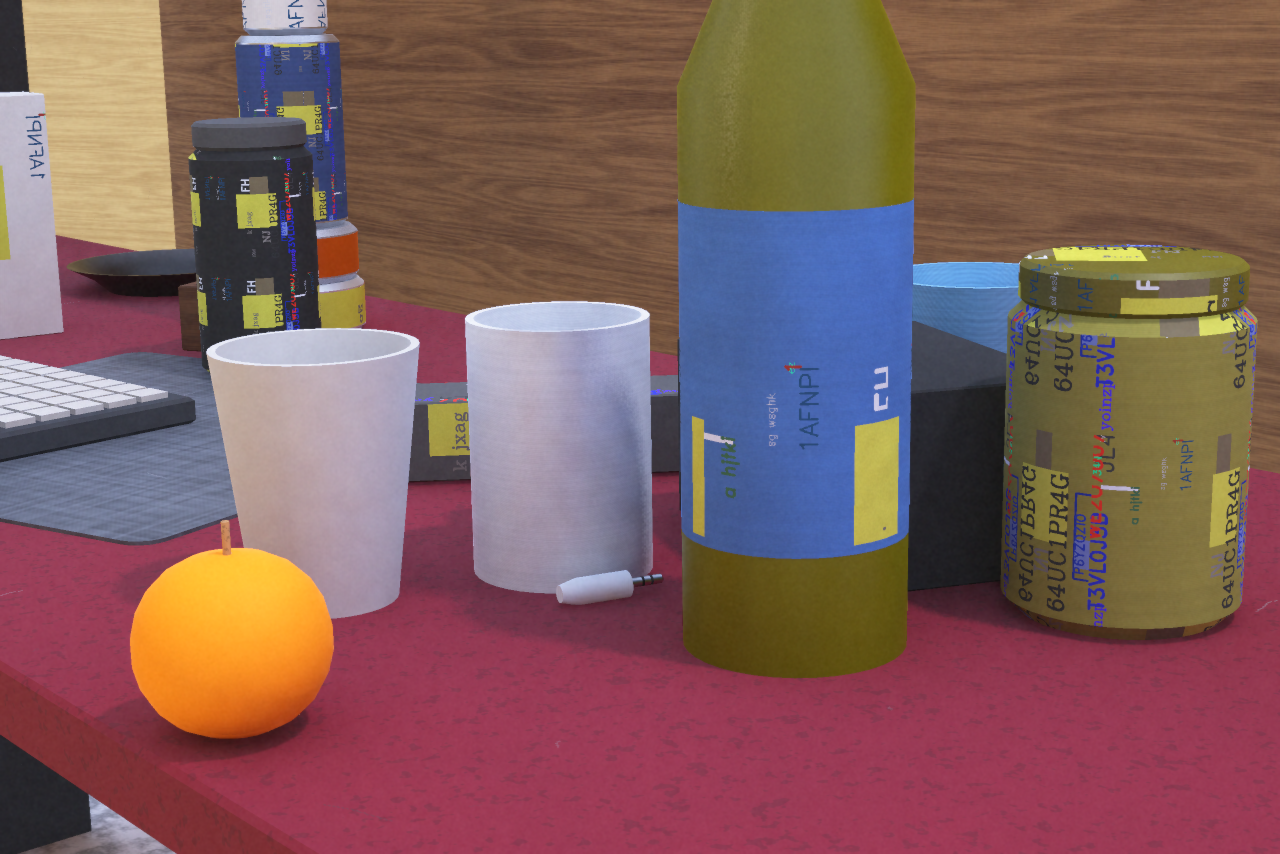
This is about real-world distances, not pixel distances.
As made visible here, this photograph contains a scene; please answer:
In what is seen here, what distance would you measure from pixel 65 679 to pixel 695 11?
0.839 meters

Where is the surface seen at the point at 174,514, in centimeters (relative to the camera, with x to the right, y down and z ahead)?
(-19.8, 3.7, 82.1)

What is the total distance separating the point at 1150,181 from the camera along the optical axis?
3.561ft

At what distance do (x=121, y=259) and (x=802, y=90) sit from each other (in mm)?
1042

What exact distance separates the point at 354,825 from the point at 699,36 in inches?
10.43

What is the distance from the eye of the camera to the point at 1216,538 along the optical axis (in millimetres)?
643

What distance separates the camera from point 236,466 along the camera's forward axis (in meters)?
0.679

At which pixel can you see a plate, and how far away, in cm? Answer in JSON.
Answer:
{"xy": [140, 266], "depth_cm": 151.5}

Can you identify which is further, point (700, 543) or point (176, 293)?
point (176, 293)

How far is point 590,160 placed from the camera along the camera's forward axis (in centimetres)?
145.8

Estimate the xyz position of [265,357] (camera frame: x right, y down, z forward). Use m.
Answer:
(-0.139, -0.026, 0.716)

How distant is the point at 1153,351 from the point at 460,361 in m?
0.605

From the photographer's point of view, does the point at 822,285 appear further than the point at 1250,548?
No

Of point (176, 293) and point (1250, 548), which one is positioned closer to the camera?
point (1250, 548)

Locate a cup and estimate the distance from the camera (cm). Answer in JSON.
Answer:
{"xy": [322, 453], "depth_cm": 66.4}

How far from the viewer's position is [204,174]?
1.075 m

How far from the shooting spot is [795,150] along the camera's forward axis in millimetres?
582

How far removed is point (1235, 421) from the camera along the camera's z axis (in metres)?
0.639

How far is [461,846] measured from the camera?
1.643 feet
